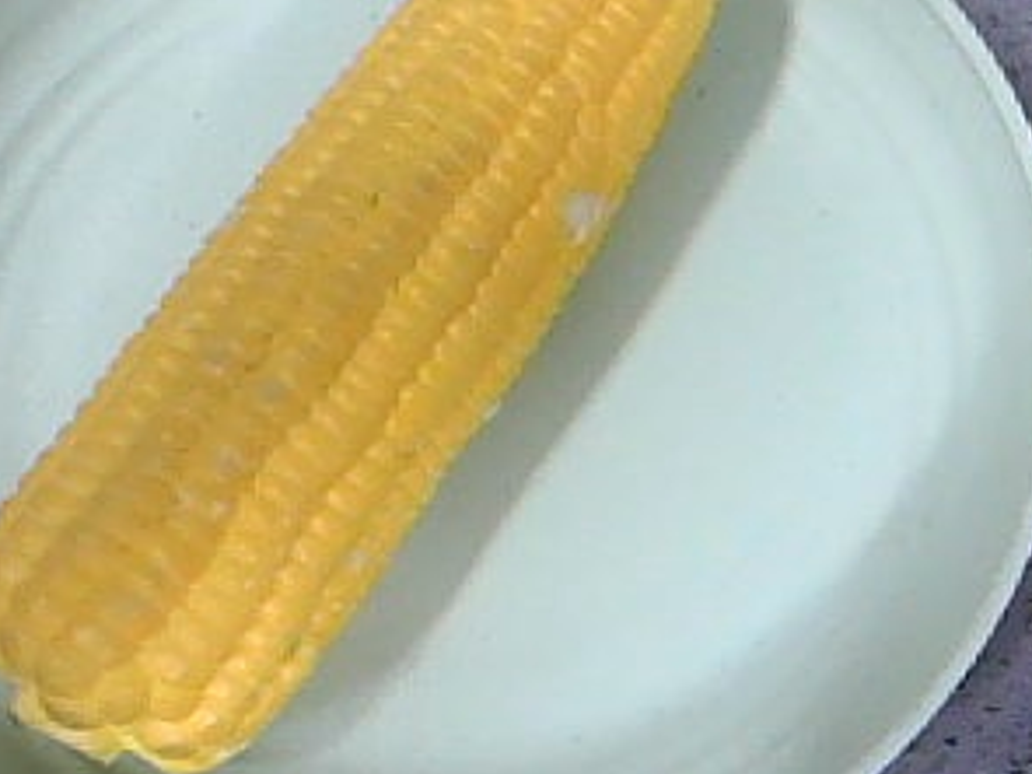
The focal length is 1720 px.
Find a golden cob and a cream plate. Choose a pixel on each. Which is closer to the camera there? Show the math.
Golden cob: pixel (169, 576), depth: about 22.5 cm
Cream plate: pixel (718, 558), depth: about 27.2 cm
Comparison: 22.5 < 27.2
Answer: golden cob
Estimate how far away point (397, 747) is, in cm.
26.1
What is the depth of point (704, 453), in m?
0.278
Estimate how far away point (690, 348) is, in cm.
28.5
